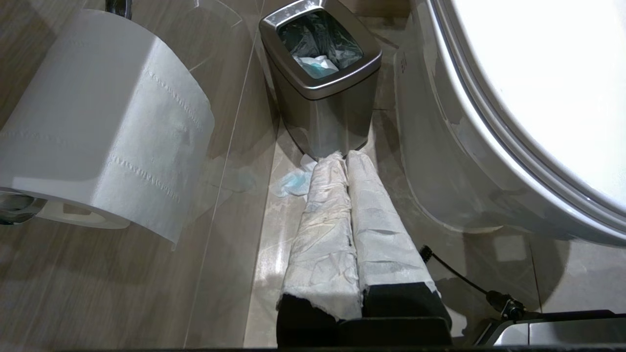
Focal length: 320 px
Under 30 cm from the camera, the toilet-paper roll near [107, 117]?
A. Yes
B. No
A
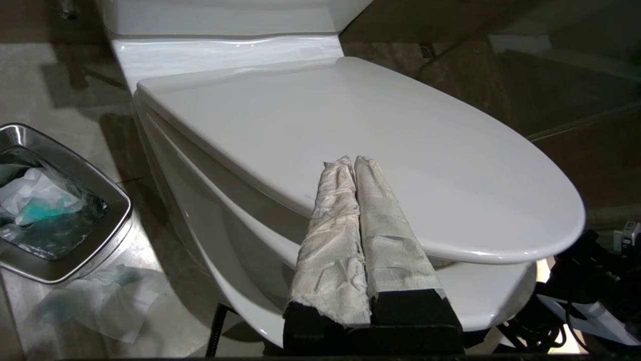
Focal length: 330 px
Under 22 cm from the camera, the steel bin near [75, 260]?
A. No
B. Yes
A
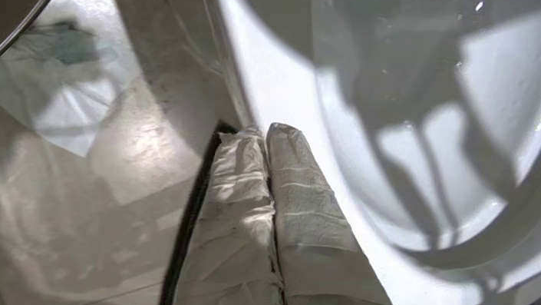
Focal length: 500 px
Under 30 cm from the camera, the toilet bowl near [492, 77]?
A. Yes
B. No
B
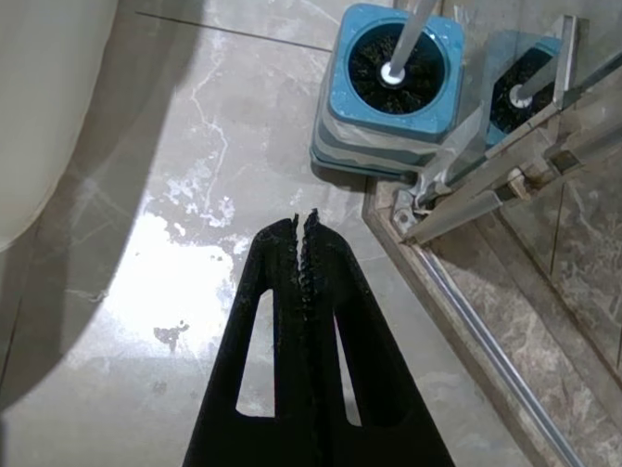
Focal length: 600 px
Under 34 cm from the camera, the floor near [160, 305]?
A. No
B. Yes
A
